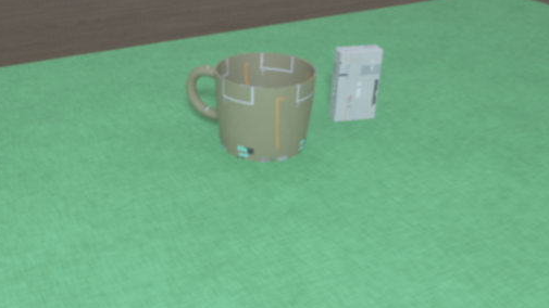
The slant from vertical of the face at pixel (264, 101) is 3°.
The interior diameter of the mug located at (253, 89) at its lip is 0.084 metres.
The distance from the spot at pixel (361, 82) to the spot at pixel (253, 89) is 0.144 metres.
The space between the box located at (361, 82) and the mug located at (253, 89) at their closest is 0.041 metres.
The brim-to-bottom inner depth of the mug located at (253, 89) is 0.067 metres.
